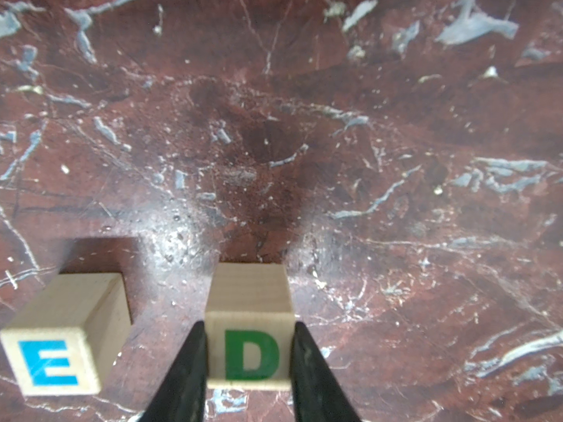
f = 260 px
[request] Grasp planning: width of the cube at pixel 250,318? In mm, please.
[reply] 29 millimetres or so.
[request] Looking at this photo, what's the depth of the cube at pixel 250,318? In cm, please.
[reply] The camera is 8.4 centimetres from the cube at pixel 250,318.
